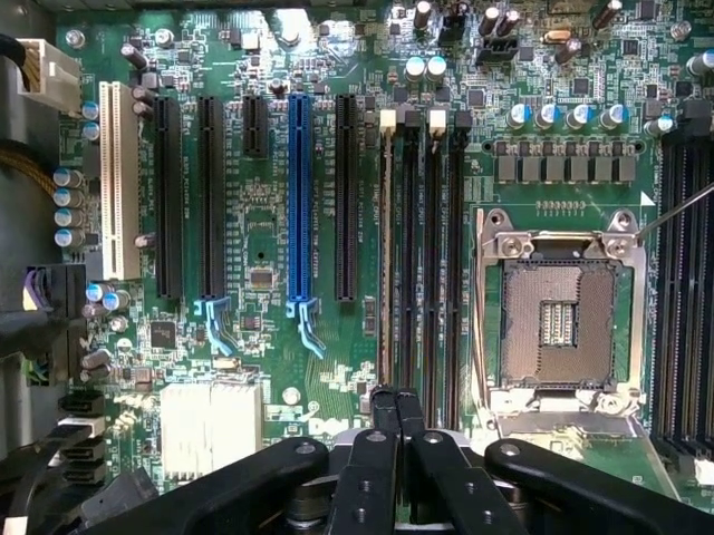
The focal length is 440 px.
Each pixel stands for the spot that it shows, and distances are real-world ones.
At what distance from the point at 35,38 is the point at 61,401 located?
0.166 meters

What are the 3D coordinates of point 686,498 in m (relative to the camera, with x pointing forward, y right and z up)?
(0.200, 0.152, -0.104)

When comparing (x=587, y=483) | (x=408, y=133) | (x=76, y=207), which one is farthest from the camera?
(x=76, y=207)

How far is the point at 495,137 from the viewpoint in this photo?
19.5 centimetres

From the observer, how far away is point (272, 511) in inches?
3.65

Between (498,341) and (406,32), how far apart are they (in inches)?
5.68

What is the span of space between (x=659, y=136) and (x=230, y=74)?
19.3 centimetres

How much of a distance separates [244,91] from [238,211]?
5.4cm

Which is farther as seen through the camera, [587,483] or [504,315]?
[504,315]

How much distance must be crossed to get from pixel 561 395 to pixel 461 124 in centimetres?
12.7

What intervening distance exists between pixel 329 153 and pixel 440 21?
2.98 inches

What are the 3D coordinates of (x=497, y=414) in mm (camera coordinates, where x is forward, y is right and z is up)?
(196, 63, -63)

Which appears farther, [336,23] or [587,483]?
[336,23]

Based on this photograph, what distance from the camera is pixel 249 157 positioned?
0.198 m

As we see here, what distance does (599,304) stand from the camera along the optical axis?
0.638ft

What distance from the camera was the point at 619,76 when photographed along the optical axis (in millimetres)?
191

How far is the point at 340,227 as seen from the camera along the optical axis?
19.2 centimetres

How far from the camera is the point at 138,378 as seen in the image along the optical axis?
0.676 feet

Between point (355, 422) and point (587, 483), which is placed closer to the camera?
point (587, 483)

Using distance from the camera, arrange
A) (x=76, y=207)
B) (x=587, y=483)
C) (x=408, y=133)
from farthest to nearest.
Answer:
(x=76, y=207)
(x=408, y=133)
(x=587, y=483)

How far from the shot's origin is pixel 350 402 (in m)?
0.204

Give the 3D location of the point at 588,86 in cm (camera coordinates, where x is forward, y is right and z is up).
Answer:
(19.2, 10.2, 8.2)

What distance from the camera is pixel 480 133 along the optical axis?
0.195m
